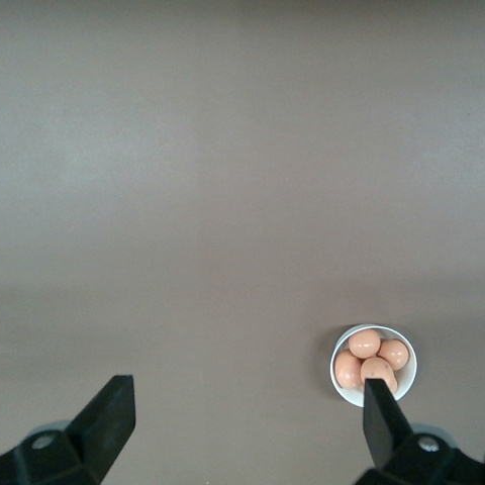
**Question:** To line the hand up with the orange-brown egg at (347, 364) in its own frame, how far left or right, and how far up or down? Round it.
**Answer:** Right 0.11 m / down 0.15 m.

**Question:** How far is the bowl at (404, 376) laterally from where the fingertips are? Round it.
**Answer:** Right 0.19 m.

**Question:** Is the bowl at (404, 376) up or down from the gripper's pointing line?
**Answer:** Down.

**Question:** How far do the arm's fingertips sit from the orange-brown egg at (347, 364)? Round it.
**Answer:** 0.40 m.

